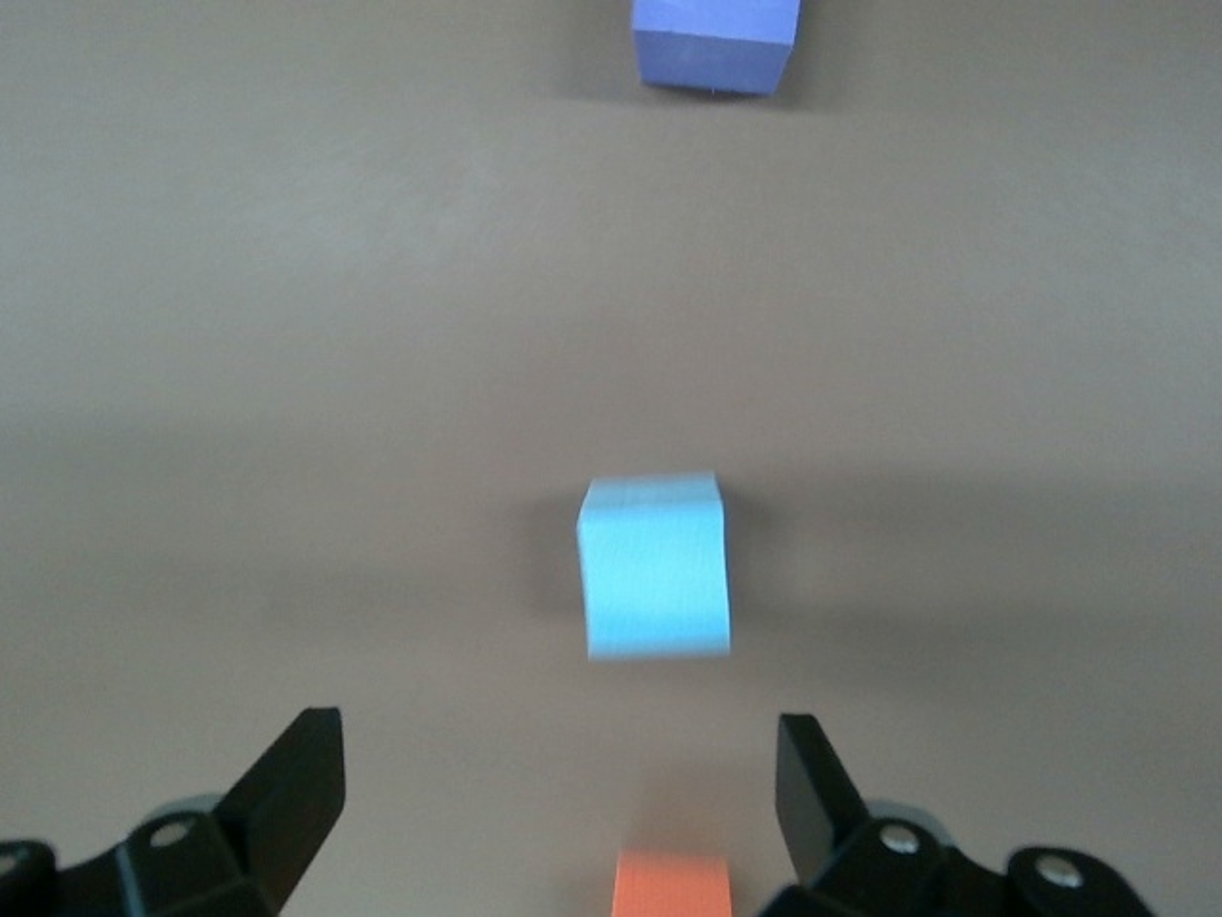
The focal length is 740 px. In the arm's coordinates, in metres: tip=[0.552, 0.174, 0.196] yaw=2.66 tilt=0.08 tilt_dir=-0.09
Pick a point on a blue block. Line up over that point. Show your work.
Blue block: at (653, 566)
Where the gripper would land: (612, 557)
Gap right in the picture ~ 0.017 m
Gap up in the picture ~ -0.004 m
Picture right, in the arm's axes = (cos(yaw), sin(yaw)) = (cos(2.66), sin(2.66)) = (-0.886, 0.463)
Picture up, in the arm's axes = (-sin(yaw), cos(yaw)) = (-0.463, -0.886)
Move = gap right * picture right + gap up * picture up = 0.017 * (-0.886, 0.463) + (-0.004) * (-0.463, -0.886) = (-0.013, 0.011) m
Goal = tip + move = (0.552, 0.174) + (-0.013, 0.011) = (0.539, 0.185) m
Length of the move = sqrt((-0.013)**2 + 0.011**2) = 0.017 m
Lined up to begin with (within 0.02 m)? 0.017 < 0.02, so yes
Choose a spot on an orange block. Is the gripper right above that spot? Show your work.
Orange block: at (673, 887)
Where the gripper would land: (612, 557)
Gap right in the picture ~ 0.024 m
Gap up in the picture ~ -0.191 m
Picture right, in the arm's axes = (cos(yaw), sin(yaw)) = (cos(2.66), sin(2.66)) = (-0.886, 0.463)
Picture up, in the arm's axes = (-sin(yaw), cos(yaw)) = (-0.463, -0.886)
Move = gap right * picture right + gap up * picture up = 0.024 * (-0.886, 0.463) + (-0.191) * (-0.463, -0.886) = (0.067, 0.180) m
Goal = tip + move = (0.552, 0.174) + (0.067, 0.180) = (0.619, 0.354) m
Length of the move = sqrt(0.067**2 + 0.180**2) = 0.192 m
Lined up (within 0.02 m)? 0.192 >= 0.02, so no
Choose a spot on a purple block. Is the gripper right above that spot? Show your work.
Purple block: at (713, 42)
Where the gripper would land: (612, 557)
Gap right in the picture ~ 0.040 m
Gap up in the picture ~ 0.195 m
Picture right, in the arm's axes = (cos(yaw), sin(yaw)) = (cos(2.66), sin(2.66)) = (-0.886, 0.463)
Picture up, in the arm's axes = (-sin(yaw), cos(yaw)) = (-0.463, -0.886)
Move = gap right * picture right + gap up * picture up = 0.040 * (-0.886, 0.463) + 0.195 * (-0.463, -0.886) = (-0.126, -0.154) m
Goal = tip + move = (0.552, 0.174) + (-0.126, -0.154) = (0.426, 0.020) m
Length of the move = sqrt((-0.126)**2 + (-0.154)**2) = 0.199 m
Lined up (within 0.02 m)? 0.199 >= 0.02, so no
